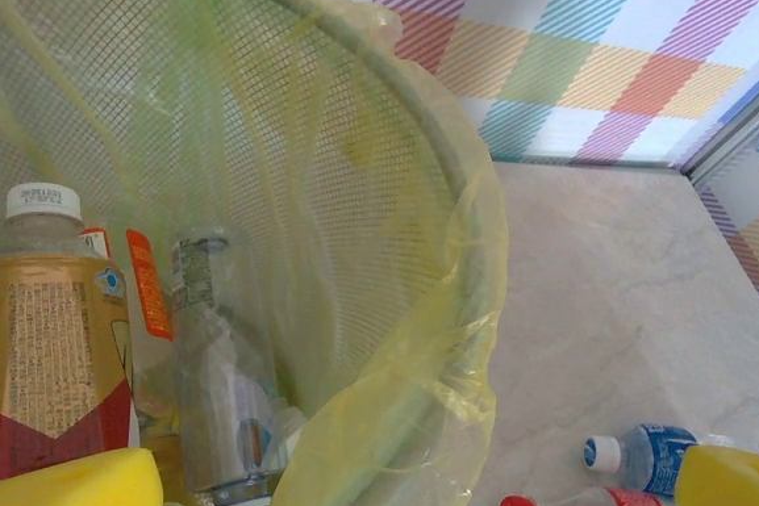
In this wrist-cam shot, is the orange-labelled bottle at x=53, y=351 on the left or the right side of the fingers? left
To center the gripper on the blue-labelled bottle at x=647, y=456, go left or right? right
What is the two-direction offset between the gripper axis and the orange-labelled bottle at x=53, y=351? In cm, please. 15 to the left; 5 down
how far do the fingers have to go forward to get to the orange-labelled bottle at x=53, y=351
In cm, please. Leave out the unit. 11
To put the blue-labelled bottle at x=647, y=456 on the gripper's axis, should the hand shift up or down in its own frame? down
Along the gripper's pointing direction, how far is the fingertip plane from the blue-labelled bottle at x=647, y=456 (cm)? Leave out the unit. 26
